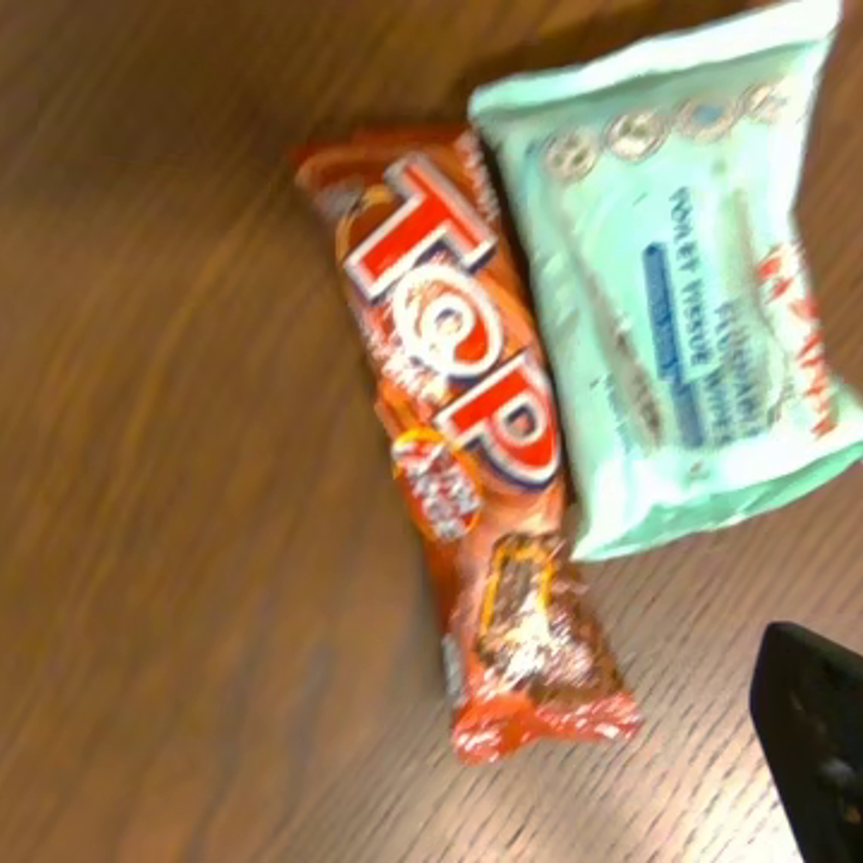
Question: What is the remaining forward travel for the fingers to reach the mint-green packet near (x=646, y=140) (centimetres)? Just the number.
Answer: 13.3

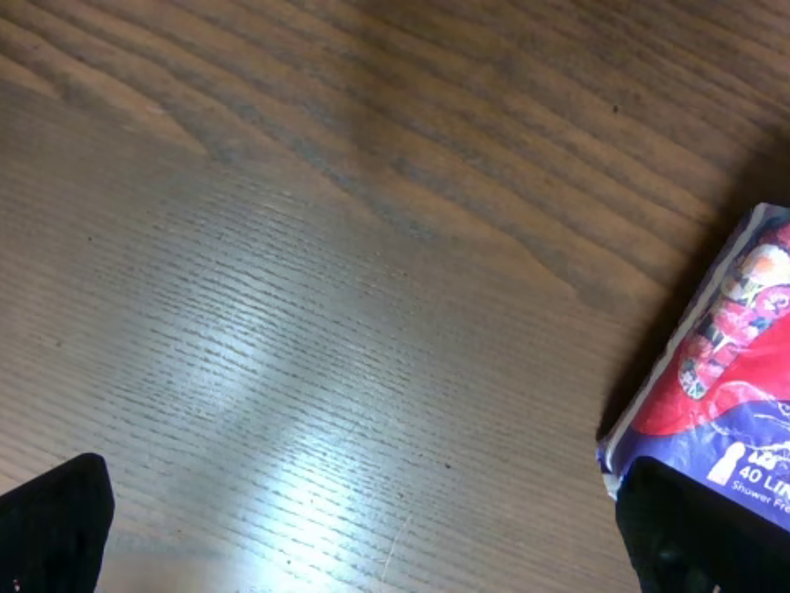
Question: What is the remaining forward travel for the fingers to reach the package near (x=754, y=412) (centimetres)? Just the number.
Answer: 6.9

